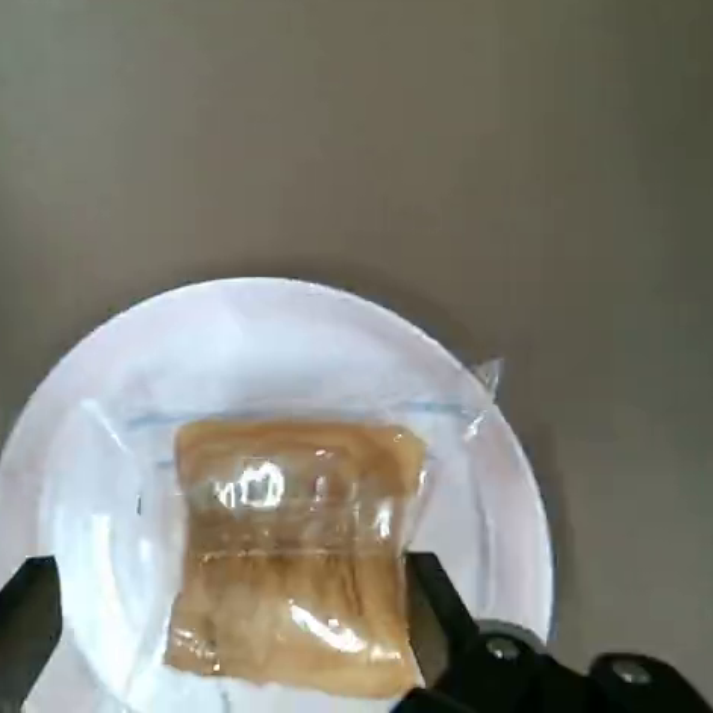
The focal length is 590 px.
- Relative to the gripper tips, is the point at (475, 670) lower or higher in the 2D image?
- Lower.
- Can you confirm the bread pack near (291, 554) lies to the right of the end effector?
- Yes.
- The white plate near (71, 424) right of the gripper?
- No.
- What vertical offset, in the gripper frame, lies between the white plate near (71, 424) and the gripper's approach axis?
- Up 2.1 centimeters.
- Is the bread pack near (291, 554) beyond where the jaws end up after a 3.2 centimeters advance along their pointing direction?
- No.
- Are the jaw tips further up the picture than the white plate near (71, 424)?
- No.
